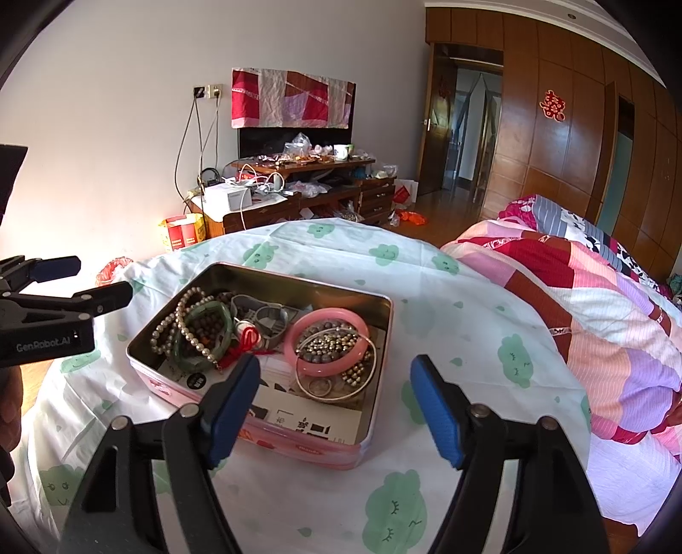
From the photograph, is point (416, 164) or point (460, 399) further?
point (416, 164)

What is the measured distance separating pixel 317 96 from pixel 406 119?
1.38 metres

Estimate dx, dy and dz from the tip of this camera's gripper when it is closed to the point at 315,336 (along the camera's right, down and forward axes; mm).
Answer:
(-16, 3, 92)

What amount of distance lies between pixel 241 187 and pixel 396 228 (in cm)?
137.0

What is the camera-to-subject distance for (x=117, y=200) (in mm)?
968

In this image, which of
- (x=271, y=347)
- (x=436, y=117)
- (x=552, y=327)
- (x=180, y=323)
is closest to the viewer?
(x=180, y=323)

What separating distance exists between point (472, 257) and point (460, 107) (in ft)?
13.34

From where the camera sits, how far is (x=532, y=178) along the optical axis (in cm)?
193.3

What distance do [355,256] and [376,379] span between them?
0.21 m

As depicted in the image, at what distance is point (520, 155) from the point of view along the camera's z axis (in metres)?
1.93

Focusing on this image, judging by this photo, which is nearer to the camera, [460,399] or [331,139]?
[460,399]

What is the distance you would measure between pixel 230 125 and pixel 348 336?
1517mm

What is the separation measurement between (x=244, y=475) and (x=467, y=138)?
5.20m

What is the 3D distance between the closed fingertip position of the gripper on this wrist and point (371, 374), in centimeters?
7.7

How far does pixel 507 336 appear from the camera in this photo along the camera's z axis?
25.1cm

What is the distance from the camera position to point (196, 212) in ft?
4.09

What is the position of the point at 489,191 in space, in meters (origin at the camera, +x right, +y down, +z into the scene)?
(1.762, -1.110, 2.415)

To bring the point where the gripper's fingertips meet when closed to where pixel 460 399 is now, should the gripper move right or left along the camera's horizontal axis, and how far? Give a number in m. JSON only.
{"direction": "right", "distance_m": 0.041}

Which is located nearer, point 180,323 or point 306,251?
point 180,323

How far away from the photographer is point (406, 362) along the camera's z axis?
0.23 m

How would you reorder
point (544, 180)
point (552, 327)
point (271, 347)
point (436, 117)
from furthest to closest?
point (436, 117) > point (544, 180) > point (552, 327) > point (271, 347)

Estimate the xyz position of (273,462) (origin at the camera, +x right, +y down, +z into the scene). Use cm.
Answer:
(-4.2, 12.0, 15.1)

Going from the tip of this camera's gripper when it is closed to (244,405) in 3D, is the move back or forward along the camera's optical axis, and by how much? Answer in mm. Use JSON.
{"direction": "back", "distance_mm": 44}

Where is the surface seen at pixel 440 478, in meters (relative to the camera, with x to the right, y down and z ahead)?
(0.077, 0.135, 0.139)

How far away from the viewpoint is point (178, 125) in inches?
39.67

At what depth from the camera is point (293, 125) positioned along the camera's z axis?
1340 millimetres

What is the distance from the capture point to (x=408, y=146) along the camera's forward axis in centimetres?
248.6
